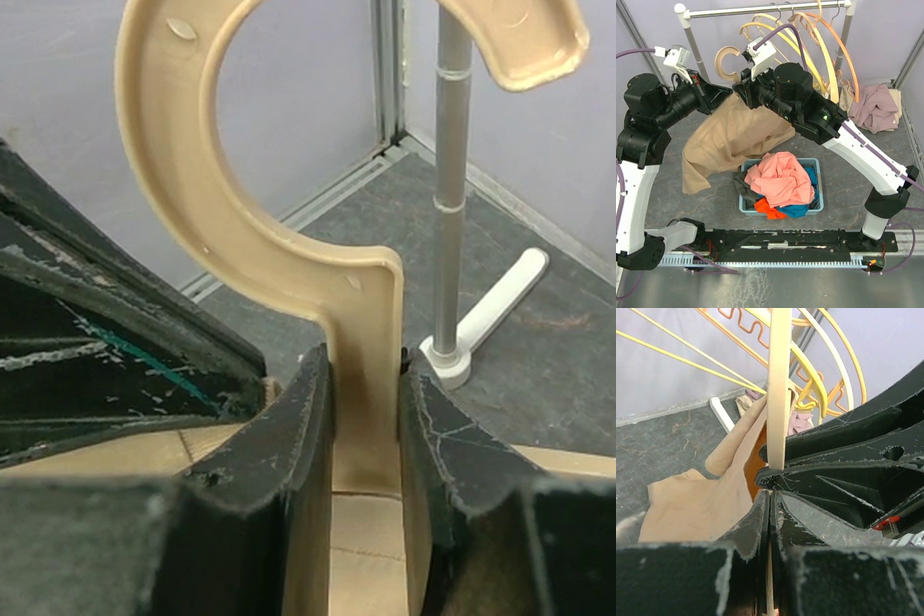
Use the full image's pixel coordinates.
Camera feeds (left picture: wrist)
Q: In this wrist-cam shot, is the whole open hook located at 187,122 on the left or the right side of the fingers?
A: left
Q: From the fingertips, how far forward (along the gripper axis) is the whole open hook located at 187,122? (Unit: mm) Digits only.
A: 9
